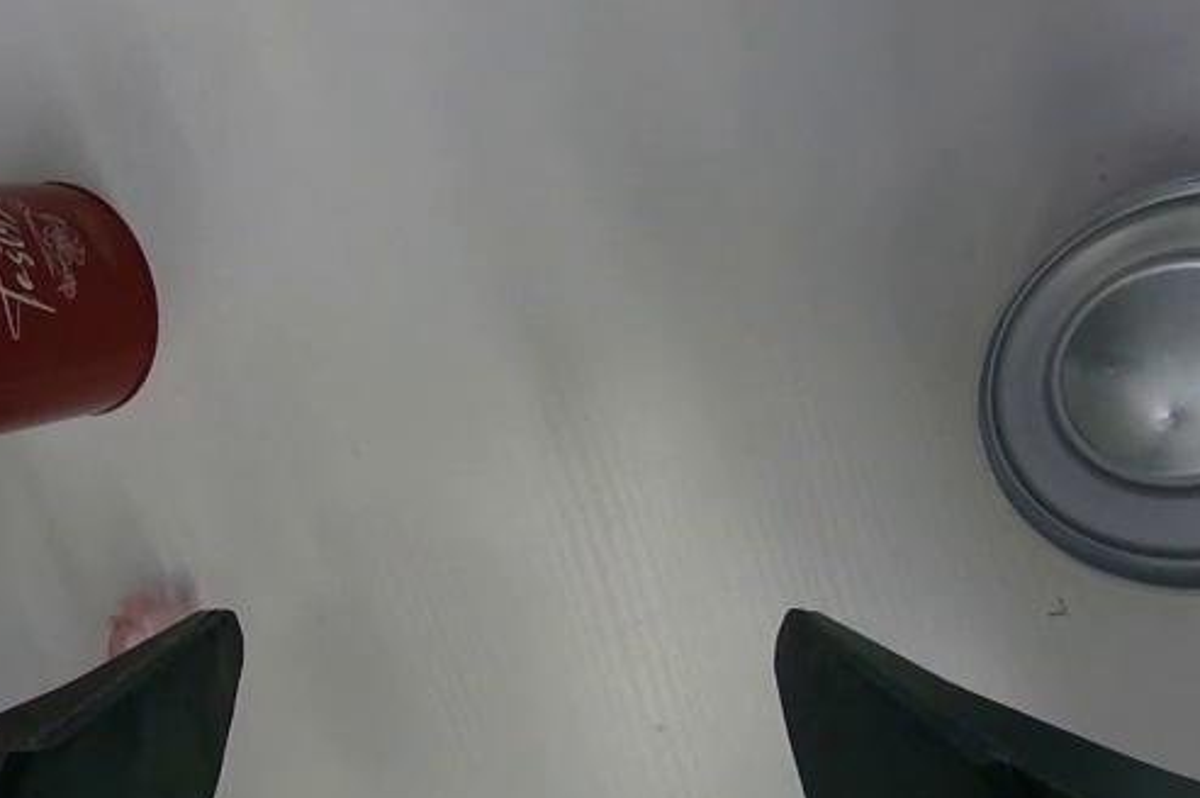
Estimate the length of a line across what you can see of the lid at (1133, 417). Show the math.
Real size: about 8.4 cm
Endpoints: (1133, 200), (1133, 577)
Size in pixels = 577 - 200 = 377 px
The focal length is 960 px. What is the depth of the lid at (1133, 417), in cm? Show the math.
Depth = focal length * real size / size in pixels = 960 * 8.4 / 377 = 21.4 cm
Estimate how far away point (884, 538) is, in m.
0.256
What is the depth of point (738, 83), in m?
0.241
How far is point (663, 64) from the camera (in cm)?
24.8
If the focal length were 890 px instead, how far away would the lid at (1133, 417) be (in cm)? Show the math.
Depth = focal length * real size / size in pixels = 890 * 8.4 / 377 = 19.8 cm
